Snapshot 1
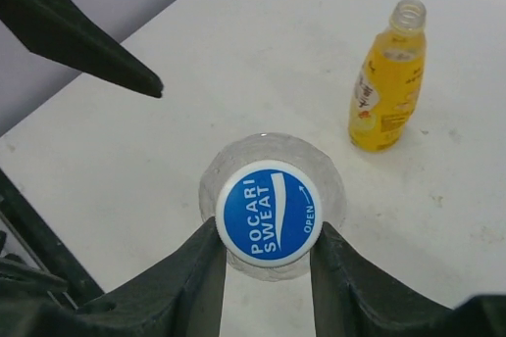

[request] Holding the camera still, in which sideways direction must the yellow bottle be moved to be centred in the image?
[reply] left
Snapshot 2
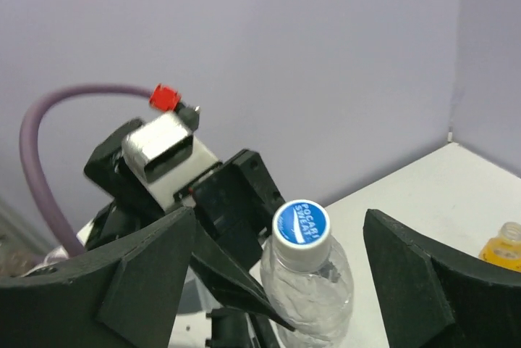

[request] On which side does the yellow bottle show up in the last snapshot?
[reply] right
